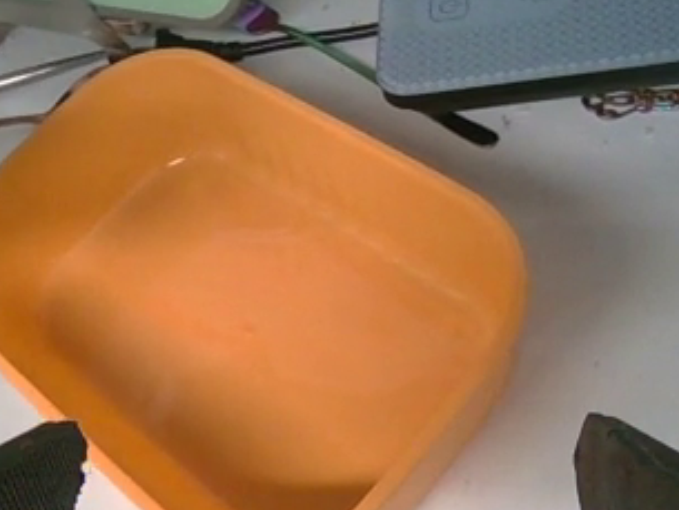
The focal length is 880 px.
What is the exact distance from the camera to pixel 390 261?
1.294 ft

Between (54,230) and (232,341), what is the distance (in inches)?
4.34

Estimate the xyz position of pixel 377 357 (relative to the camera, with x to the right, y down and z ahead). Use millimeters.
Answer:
(16, 44, 372)

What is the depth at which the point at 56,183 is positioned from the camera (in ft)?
1.384

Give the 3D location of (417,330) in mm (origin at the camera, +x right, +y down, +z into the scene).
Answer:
(33, 33, 374)

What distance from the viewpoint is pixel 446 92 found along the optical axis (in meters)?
0.385

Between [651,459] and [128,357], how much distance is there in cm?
32.1

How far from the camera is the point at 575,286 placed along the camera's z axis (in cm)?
37.0

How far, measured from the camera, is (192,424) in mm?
378

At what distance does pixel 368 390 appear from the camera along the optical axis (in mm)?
365

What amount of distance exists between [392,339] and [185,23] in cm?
19.7

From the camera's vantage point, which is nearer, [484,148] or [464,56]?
[464,56]

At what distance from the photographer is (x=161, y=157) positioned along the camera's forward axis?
1.487 feet

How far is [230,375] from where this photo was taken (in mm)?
386

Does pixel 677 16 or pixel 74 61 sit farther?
pixel 74 61

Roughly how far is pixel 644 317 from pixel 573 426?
55mm

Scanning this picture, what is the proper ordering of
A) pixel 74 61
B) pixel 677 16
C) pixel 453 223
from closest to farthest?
1. pixel 453 223
2. pixel 677 16
3. pixel 74 61

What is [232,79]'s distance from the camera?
39.7 cm

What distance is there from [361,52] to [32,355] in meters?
0.229

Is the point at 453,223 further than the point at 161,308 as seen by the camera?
No

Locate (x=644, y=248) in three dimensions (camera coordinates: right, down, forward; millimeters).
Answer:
(129, -2, 371)

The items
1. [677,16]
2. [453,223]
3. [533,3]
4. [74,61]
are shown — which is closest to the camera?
[453,223]

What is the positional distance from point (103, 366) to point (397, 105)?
18.1 centimetres
